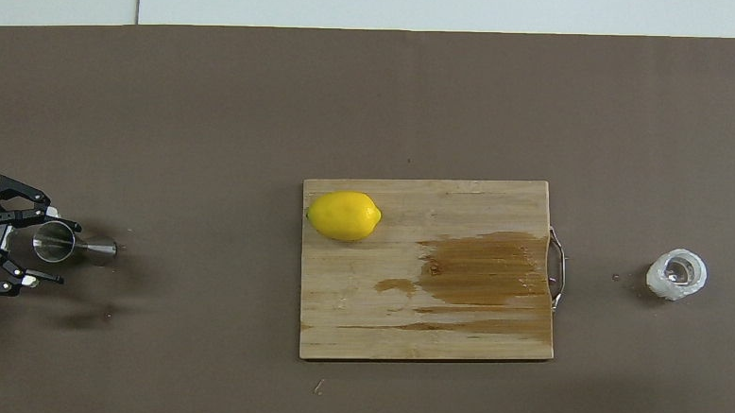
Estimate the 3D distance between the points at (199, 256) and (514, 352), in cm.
44.6
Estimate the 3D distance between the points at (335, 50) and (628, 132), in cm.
43.4
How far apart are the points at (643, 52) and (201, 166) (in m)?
0.649
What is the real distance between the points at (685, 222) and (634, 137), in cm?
13.9
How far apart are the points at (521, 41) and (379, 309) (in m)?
0.439
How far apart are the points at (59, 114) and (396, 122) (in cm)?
47.1
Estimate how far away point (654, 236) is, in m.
0.891
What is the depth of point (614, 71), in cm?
92.8
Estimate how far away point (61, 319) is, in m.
0.859
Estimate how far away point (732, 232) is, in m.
0.895
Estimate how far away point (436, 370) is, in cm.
86.3
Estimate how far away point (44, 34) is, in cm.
92.7
